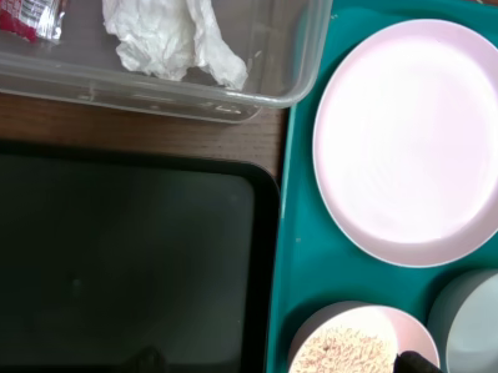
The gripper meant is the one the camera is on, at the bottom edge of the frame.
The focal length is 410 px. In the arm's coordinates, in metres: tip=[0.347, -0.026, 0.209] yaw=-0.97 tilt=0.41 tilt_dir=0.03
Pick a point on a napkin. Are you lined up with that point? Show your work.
Napkin: pixel (175, 38)
Going straight down, the gripper lands at: (215, 236)
Error right in the image ≈ -0.026 m
Error up in the image ≈ 0.129 m
Image right, in the arm's axes = (cos(yaw), sin(yaw)) = (cos(-0.97), sin(-0.97)) = (0.565, -0.825)
Image up, in the arm's axes = (-sin(yaw), cos(yaw)) = (0.825, 0.565)
Move = error right · image right + error up · image up = -0.026 · (0.565, -0.825) + 0.129 · (0.825, 0.565) = (0.092, 0.094) m
Target = tip + move = (0.347, -0.026) + (0.092, 0.094) = (0.439, 0.068) m
Distance to move = √(0.092² + 0.094²) = 0.132 m
Lined up (within 0.02 m)? 0.132 ≥ 0.02, so no
